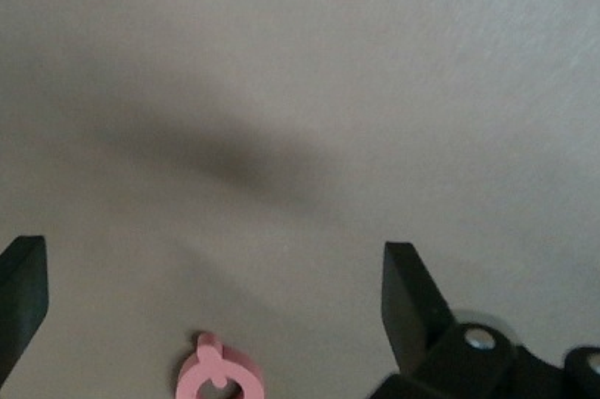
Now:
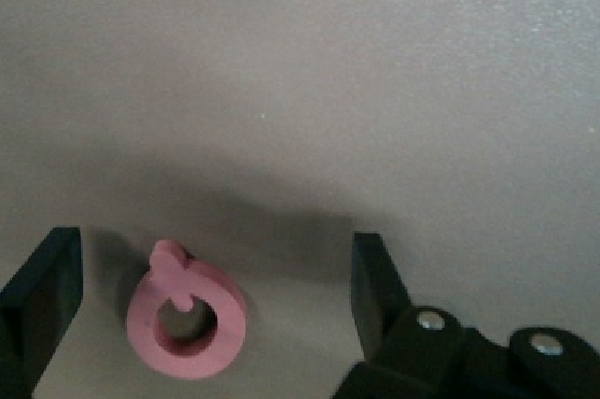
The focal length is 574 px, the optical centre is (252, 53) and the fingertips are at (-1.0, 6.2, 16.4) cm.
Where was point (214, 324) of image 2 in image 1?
[240, 394]
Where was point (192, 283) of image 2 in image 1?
[226, 366]
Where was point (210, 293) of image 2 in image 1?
[239, 374]
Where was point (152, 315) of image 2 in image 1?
[195, 390]
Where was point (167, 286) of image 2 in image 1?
[206, 368]
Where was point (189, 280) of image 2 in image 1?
[223, 363]
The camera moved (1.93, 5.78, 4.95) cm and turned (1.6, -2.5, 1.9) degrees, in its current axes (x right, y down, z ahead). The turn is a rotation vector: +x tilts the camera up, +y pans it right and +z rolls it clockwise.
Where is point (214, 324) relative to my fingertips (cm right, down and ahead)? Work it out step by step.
In image 1: (240, 394)
Lens distortion: small
Without the rotation = (240, 394) rotated by (-1.6, 2.5, -1.9) degrees = (277, 416)
Disparity in y = 416 - 324 = 92 px
Pixels from centre = 416 - 53 = 363 px
Depth = (focal length * move down - pixels from centre * move ahead) / disparity = (574 * 5.78 - 363 * 4.95) / 92 = (3317.72 - 1796.85) / 92 = 1520.87 / 92 = 16.5 cm
Right of the camera = (x - centre x) * depth / focal length = (214 - 252) * 16.5 / 574 = -1.1 cm
Down from the camera = (y - centre y) * depth / focal length = (324 - 53) * 16.5 / 574 = 7.8 cm
Offset = (right, down, depth) - fingertips = (-1.1, 7.8, 16.5) - (-1.0, 6.2, 16.4) = (-0.1, 1.6, 0.1) cm
Between the fingers? maybe
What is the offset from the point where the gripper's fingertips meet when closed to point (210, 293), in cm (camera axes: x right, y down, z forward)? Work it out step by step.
In image 1: (239, 374)
Lens distortion: small
Without the rotation = (239, 374) rotated by (-1.6, 2.5, -1.9) degrees = (275, 395)
Disparity in y = 395 - 293 = 102 px
Pixels from centre = 395 - 53 = 342 px
Depth = (focal length * move down - pixels from centre * move ahead) / disparity = (574 * 5.78 - 342 * 4.95) / 102 = (3317.72 - 1692.9) / 102 = 1624.82 / 102 = 15.9 cm
Right of the camera = (x - centre x) * depth / focal length = (210 - 252) * 15.9 / 574 = -1.2 cm
Down from the camera = (y - centre y) * depth / focal length = (293 - 53) * 15.9 / 574 = 6.6 cm
Offset = (right, down, depth) - fingertips = (-1.2, 6.6, 15.9) - (-1.0, 6.2, 16.4) = (-0.2, 0.4, -0.5) cm
Between the fingers? yes
